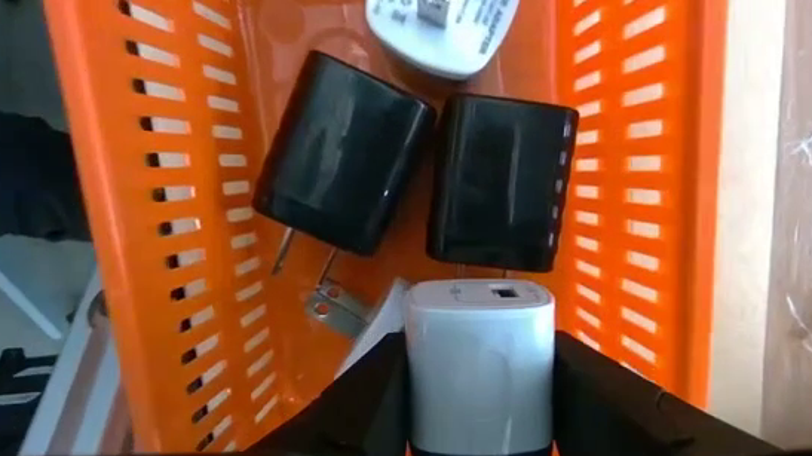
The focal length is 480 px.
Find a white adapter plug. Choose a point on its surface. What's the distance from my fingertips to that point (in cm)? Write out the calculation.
Where the fingertips would meet: pixel (488, 351), depth ≈ 10.9 cm
White adapter plug: pixel (444, 34), depth ≈ 10.1 cm
Ahead = object depth - fingertip depth = 10.1 - 10.9 = -0.8 cm
Right of the fingertips ≈ -1.0 cm
Down from the fingertips ≈ -6.8 cm
Total distance = √(ahead² + right² + down²) = √((-0.8)² + (-1.0)² + (-6.8)²) = 6.9 cm
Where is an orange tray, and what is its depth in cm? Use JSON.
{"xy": [180, 67], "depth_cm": 10.5}
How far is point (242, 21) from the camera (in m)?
0.13
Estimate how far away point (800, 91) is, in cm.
14.2
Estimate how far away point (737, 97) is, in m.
0.14
